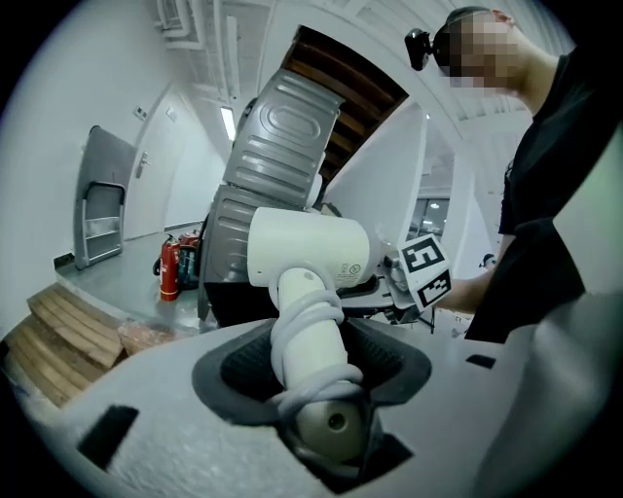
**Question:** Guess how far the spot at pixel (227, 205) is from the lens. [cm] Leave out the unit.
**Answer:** 68.3

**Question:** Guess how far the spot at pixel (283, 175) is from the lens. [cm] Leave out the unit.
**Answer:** 74.5

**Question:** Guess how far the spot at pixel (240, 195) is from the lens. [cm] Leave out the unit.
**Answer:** 69.7

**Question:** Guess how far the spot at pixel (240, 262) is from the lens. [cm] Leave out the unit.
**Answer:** 77.3

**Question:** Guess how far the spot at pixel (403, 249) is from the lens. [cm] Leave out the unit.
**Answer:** 21.0

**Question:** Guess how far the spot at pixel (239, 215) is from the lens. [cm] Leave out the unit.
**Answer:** 72.1

